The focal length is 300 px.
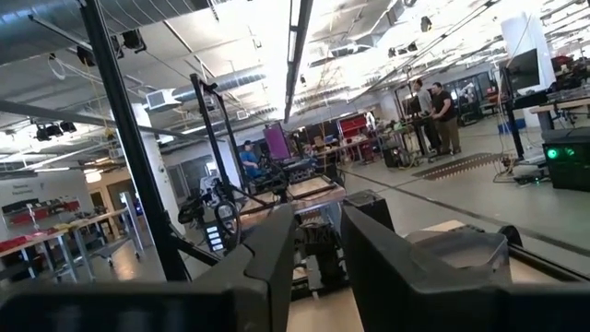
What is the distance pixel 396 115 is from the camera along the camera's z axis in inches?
223.62

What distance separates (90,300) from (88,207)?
6.133 meters

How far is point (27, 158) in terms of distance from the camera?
15.900ft

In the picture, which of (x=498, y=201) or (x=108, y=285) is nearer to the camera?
(x=108, y=285)

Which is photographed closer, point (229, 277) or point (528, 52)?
point (229, 277)

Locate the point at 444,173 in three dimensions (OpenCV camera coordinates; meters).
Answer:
(2.384, 0.167, 4.685)

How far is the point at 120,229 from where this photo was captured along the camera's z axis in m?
5.092

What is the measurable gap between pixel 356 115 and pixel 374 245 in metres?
5.889

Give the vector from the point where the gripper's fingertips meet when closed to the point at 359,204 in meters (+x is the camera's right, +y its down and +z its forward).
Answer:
(0.537, 0.325, 2.391)

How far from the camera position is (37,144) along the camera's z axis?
15.878ft

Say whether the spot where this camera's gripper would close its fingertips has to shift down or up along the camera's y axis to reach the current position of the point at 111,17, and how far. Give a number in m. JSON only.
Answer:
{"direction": "up", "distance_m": 1.113}

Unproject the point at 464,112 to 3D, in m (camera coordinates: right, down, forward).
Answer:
(3.195, -0.958, 5.554)

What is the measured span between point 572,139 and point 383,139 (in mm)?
3131

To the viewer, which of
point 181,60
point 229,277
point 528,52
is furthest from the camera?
point 181,60

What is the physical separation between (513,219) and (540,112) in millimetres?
1549

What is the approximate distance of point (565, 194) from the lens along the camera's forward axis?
2765mm

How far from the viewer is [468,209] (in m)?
3.072

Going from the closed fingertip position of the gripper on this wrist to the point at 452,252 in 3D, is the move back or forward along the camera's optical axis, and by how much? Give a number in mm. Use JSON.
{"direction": "forward", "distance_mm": 558}

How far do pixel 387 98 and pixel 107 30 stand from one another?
5.564m

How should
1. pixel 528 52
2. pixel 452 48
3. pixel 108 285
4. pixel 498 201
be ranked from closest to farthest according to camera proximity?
pixel 108 285 < pixel 498 201 < pixel 528 52 < pixel 452 48

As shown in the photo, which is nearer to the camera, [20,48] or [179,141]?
[20,48]

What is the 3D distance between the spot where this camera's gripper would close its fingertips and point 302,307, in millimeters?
628

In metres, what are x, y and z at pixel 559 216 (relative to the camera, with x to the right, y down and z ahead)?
(2.165, 0.433, 2.409)

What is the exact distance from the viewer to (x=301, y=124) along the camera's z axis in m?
5.722

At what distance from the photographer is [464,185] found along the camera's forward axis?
387.7cm

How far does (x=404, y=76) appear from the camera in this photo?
220.67 inches

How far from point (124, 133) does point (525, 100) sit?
412.9cm
